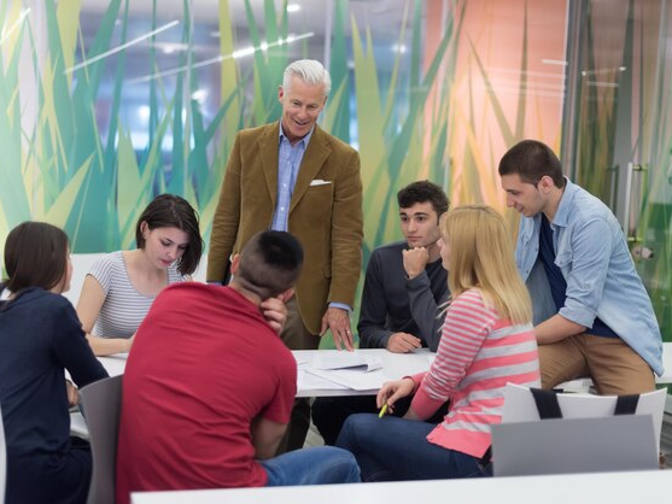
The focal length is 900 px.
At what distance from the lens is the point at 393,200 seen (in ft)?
18.6

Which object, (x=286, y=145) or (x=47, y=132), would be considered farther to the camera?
(x=47, y=132)

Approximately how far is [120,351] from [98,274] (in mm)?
306

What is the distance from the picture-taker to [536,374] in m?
2.68

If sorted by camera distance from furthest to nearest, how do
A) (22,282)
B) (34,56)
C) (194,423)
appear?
(34,56), (22,282), (194,423)

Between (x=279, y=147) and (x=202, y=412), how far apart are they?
6.55 feet

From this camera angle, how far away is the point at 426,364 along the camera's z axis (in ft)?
11.0

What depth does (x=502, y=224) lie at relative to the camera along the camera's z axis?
276 cm

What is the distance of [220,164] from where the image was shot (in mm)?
5342

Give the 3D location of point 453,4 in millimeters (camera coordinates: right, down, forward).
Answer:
(747, -1582, 5747)

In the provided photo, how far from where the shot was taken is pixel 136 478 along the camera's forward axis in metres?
2.16

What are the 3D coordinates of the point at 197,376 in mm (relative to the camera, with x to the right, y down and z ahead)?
(-325, 293, 2101)

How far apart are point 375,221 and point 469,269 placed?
2.92m

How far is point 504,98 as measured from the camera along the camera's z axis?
5865 millimetres

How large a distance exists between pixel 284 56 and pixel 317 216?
1850mm

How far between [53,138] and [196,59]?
939mm

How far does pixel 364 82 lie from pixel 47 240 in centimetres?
340

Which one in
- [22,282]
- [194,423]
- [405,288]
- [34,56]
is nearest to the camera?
[194,423]

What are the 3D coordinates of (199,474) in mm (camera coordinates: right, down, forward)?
(-318, 519, 2091)

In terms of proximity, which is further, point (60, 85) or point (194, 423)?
point (60, 85)

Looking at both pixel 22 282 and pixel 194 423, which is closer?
pixel 194 423

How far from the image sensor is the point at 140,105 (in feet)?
17.0

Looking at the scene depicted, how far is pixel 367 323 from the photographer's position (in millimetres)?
3868
